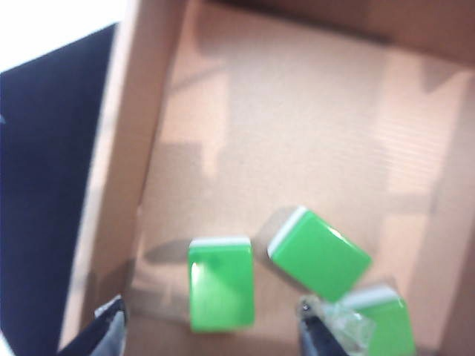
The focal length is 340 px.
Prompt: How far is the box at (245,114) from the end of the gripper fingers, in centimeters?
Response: 11.4

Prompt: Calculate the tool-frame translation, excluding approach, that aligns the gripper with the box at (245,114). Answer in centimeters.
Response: right: 0.9, up: 2.2

